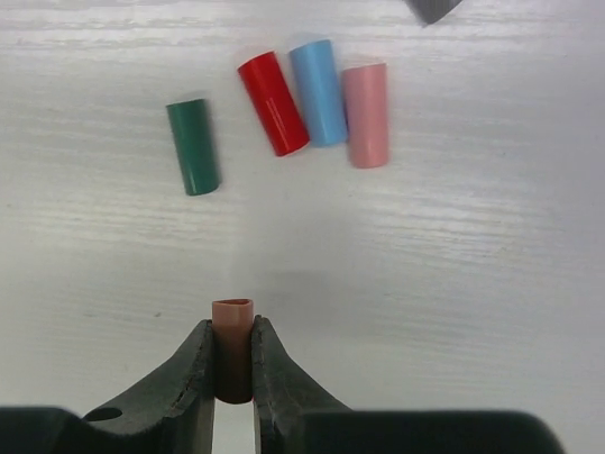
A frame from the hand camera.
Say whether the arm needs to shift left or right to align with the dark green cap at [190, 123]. Should be left.
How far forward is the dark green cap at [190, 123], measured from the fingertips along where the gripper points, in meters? The dark green cap at [190, 123] is 0.048 meters ahead.
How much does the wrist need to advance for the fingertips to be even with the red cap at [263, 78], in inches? Something like 2.0 inches.
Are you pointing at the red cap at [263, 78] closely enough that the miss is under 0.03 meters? nope
